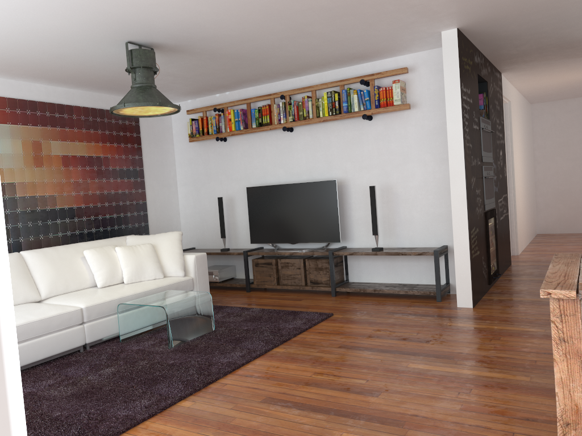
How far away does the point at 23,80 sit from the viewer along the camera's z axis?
5144 mm

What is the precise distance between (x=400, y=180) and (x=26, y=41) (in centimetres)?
368

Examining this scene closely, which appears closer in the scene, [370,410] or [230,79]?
[370,410]

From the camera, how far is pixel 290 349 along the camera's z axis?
12.3 ft

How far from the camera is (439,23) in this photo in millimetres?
4281

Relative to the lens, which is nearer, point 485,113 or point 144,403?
point 144,403

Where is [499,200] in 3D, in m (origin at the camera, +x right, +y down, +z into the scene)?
(2.51, -0.21, 6.05)

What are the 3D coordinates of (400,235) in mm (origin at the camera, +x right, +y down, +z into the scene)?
(1185, 187, 5431)

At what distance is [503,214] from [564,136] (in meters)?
4.27

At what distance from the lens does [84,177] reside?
18.9 ft

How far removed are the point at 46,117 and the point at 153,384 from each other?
3498mm

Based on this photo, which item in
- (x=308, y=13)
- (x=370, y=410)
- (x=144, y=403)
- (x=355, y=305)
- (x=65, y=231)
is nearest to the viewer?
(x=370, y=410)

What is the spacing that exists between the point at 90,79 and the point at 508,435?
4941mm

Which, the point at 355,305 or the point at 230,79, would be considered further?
the point at 230,79

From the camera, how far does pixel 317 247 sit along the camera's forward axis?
597 centimetres

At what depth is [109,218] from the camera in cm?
602

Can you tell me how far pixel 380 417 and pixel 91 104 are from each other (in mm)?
4919

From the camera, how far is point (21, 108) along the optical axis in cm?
514

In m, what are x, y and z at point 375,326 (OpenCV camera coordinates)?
(0.71, 0.91, 4.23)

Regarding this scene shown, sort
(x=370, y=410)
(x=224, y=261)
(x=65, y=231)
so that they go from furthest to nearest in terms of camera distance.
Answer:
(x=224, y=261), (x=65, y=231), (x=370, y=410)

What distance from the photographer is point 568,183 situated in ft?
31.0

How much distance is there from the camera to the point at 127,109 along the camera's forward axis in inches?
163

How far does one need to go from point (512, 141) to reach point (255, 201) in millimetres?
3924
